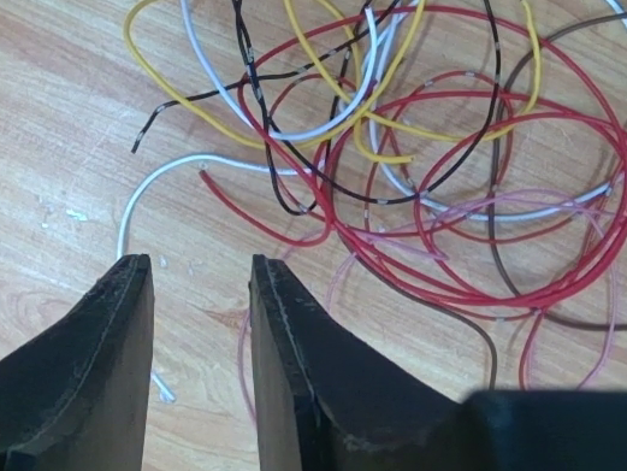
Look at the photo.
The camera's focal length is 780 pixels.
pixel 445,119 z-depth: 28 cm.
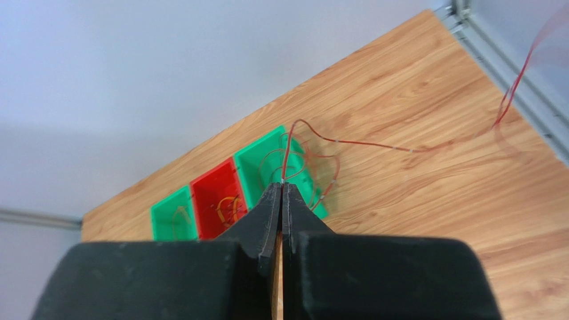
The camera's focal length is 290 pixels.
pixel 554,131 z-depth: 41 cm.
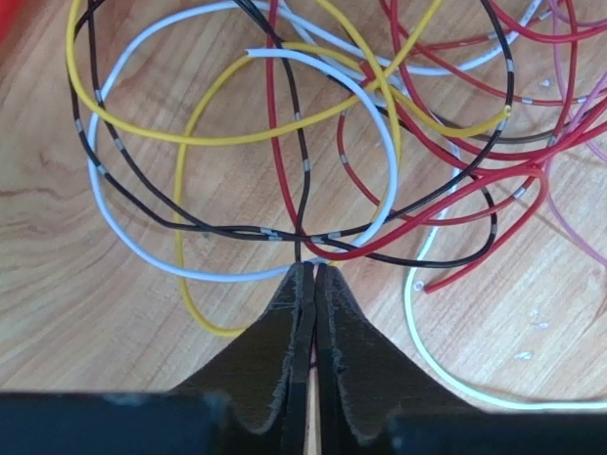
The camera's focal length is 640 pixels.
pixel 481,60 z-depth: 17 cm.
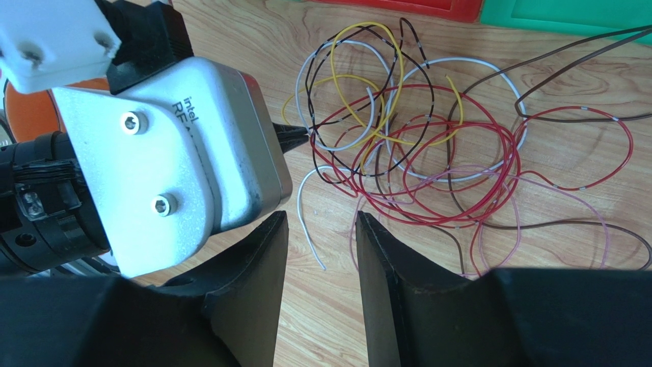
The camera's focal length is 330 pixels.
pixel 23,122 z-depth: 32 cm.
